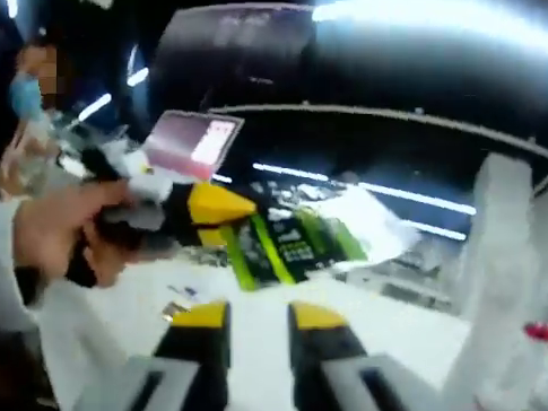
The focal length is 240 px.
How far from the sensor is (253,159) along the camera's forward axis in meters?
4.887

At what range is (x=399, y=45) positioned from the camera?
1664 mm

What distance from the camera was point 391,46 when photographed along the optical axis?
67.93 inches

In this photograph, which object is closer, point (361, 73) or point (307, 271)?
point (307, 271)

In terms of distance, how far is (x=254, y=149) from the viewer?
4810mm

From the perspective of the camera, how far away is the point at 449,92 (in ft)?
5.968

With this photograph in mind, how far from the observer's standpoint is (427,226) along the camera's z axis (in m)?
4.360

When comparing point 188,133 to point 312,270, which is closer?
point 312,270

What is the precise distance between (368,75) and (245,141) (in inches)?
120.98

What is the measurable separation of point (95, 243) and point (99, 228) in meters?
0.013

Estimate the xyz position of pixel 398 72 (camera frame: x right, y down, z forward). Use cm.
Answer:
(136.0, -141.1, 199.7)

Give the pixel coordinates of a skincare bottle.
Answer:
[521,369]

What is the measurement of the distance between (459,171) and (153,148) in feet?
13.215

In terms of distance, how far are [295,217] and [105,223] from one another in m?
0.155

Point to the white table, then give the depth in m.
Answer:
[264,329], 0.321 m

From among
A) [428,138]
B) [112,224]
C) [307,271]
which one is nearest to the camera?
[307,271]

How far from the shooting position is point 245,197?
17.8 centimetres

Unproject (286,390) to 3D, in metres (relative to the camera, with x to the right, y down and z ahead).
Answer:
(0.015, 0.180, 0.178)

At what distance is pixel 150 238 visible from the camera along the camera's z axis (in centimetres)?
17.4
